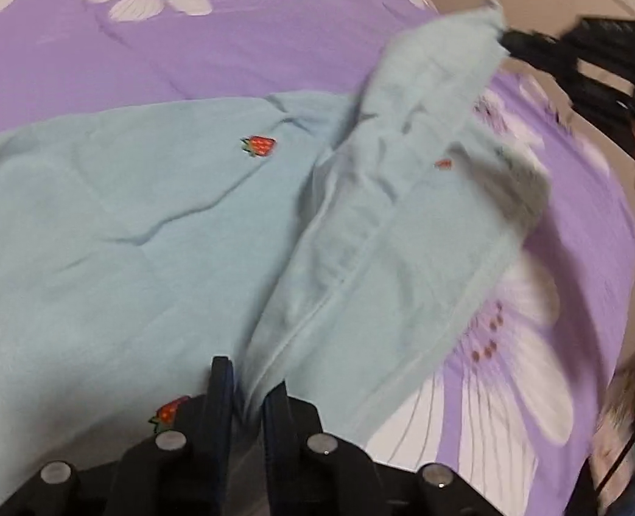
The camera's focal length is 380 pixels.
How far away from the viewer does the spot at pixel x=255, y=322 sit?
13.6 centimetres.
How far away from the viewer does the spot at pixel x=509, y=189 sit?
27.7 centimetres.
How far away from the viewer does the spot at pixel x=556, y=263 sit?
25.7 centimetres.
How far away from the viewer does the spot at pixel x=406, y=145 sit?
21.7 centimetres.
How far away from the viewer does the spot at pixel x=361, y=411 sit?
12.9 centimetres.
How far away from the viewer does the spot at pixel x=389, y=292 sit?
16.5 centimetres.
